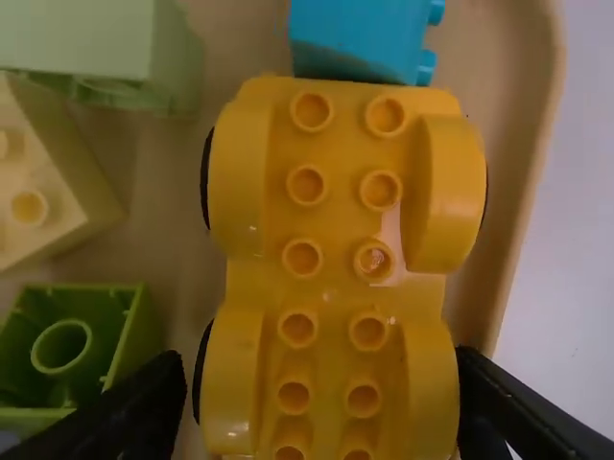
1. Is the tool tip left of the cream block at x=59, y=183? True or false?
false
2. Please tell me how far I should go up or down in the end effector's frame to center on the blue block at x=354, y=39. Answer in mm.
75mm up
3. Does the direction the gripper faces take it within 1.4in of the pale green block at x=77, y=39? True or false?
false
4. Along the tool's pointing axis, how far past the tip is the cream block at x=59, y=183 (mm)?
11mm
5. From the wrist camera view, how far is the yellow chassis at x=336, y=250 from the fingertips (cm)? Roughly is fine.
4cm
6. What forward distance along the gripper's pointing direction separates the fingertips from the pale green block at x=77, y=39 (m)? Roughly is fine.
0.01m
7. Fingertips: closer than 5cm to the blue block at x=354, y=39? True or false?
false
